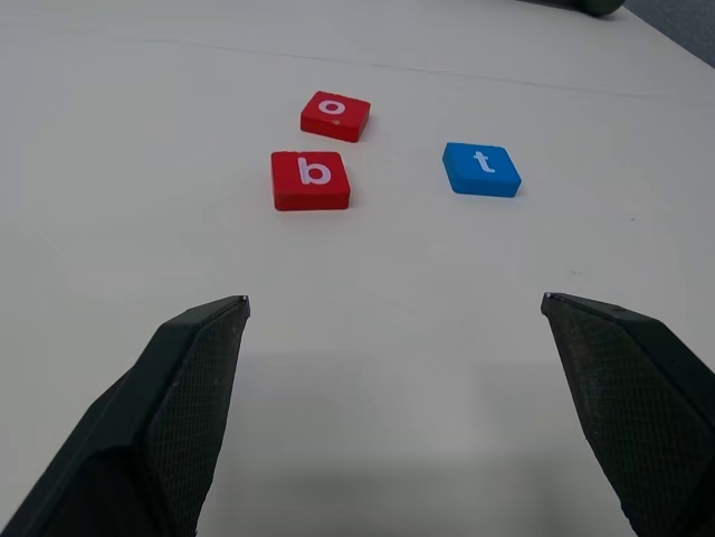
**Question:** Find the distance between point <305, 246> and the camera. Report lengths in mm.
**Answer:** around 184 millimetres

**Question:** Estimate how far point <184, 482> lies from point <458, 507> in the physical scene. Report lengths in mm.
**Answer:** around 78 millimetres

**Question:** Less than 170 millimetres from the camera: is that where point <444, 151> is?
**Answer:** no

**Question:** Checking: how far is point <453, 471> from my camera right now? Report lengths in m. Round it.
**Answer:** around 0.12 metres

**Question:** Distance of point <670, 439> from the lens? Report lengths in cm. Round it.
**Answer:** around 6 centimetres

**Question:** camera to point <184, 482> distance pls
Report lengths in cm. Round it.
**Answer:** around 7 centimetres

